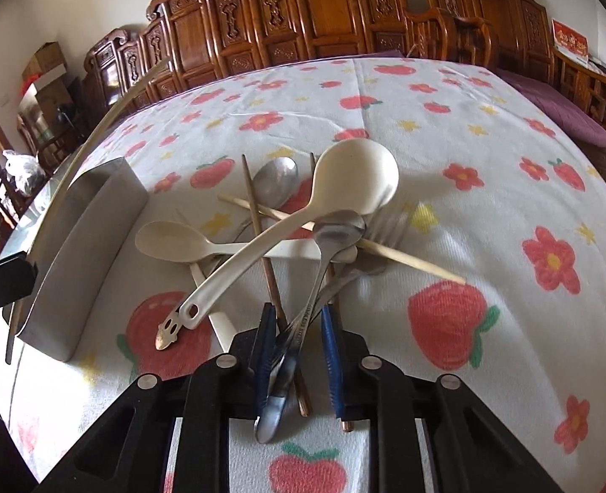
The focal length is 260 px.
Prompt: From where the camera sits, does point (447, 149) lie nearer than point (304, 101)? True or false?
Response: true

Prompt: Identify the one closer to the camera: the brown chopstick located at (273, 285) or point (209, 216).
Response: the brown chopstick located at (273, 285)

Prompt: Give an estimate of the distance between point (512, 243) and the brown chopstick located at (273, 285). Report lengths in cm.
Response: 15.8 cm

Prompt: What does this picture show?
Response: A pile of spoons, chopsticks and other utensils lies on a table with a strawberry-and-flower tablecloth, with black gripper jaws in front, a grey container to the left and carved wooden seating behind.

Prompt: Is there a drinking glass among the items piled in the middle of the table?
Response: No, there is no drinking glass in the pile.

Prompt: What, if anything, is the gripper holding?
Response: The gripper doesn't appear to be holding anything; its jaws are open, with the handle of a metal utensil visible between them.

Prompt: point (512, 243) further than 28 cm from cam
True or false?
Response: false

